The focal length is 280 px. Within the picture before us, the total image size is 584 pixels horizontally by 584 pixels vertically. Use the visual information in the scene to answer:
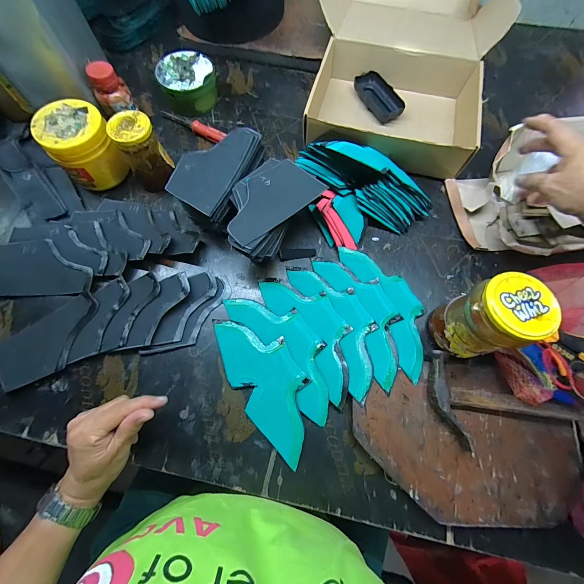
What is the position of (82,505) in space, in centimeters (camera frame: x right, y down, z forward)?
(-22.7, 23.1, 30.6)

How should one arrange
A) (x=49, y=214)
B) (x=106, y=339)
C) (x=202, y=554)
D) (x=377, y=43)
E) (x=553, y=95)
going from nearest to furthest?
1. (x=202, y=554)
2. (x=106, y=339)
3. (x=49, y=214)
4. (x=377, y=43)
5. (x=553, y=95)

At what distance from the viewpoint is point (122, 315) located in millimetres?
397

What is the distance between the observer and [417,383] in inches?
14.24

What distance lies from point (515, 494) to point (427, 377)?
0.494 feet

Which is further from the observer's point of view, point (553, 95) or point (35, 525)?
point (553, 95)

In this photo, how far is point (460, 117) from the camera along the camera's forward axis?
20.26 inches

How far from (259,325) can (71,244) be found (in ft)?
1.03

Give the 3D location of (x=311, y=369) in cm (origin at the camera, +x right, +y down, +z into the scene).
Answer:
(2.6, 10.3, 37.4)

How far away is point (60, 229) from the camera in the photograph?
433 mm

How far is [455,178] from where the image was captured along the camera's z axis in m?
0.49

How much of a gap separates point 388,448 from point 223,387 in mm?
220

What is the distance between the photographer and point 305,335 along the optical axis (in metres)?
0.39

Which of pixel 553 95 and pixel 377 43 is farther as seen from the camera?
pixel 553 95

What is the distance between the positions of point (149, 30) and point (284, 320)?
654 millimetres

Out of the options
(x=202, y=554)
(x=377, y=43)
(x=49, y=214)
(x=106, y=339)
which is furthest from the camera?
(x=377, y=43)

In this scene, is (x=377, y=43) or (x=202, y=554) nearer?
(x=202, y=554)

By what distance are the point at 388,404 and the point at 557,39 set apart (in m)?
0.87

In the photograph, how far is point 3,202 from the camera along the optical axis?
46.3cm

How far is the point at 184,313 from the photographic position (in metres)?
0.40

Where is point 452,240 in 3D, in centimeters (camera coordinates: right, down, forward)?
(25.9, -8.3, 45.6)

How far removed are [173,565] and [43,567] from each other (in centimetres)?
18.9

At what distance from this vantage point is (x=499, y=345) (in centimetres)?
31.1
